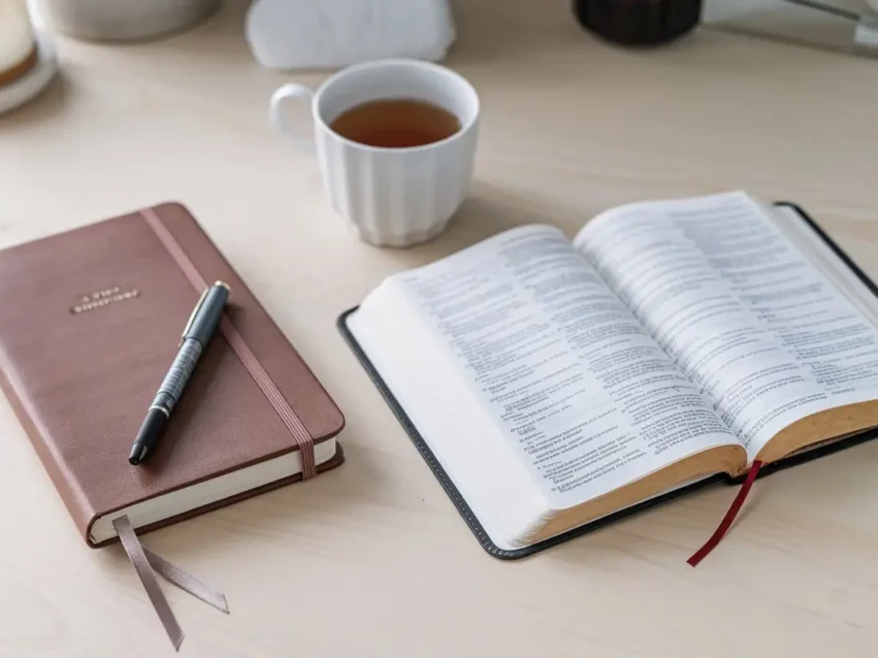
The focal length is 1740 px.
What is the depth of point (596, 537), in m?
0.813
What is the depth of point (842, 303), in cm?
89.2
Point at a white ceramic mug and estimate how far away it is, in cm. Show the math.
Position in the image: (384, 171)
Opposite edges: (329, 78), (448, 224)
Span in the image = sqrt((448 - 329)^2 + (224 - 78)^2) = 188 px
Physical span: about 10.1 cm
Distance from the camera = focal length * physical span / span in the image = 1740 * 10.1 / 188 = 93.5 cm
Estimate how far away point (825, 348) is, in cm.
86.2
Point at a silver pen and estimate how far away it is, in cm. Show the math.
Position in the image: (181, 369)
Opposite edges: (134, 463), (223, 283)
Span in the image = sqrt((223 - 134)^2 + (463 - 283)^2) = 201 px
Physical span: about 9.8 cm
Distance from the camera = focal length * physical span / span in the image = 1740 * 9.8 / 201 = 84.8 cm
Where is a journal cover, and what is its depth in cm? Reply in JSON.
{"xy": [120, 355], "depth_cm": 86.8}
